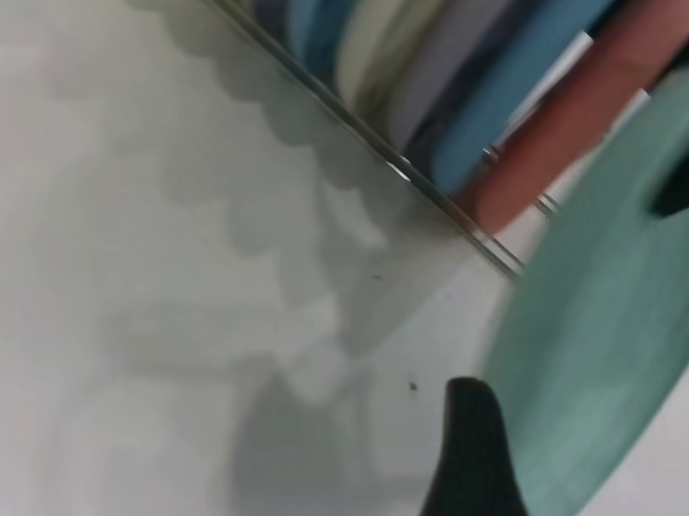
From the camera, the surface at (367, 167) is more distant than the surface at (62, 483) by 17.5 cm.
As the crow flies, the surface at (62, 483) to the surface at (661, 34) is 29.6 cm.
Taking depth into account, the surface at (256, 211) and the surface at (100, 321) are 10.6 cm apart.
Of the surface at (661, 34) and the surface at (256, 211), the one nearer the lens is the surface at (661, 34).
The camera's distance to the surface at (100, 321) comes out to 31.4 cm.
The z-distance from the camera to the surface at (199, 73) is 41.8 cm.
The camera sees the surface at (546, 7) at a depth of 32.7 cm.
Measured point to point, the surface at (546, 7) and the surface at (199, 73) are 19.1 cm apart.
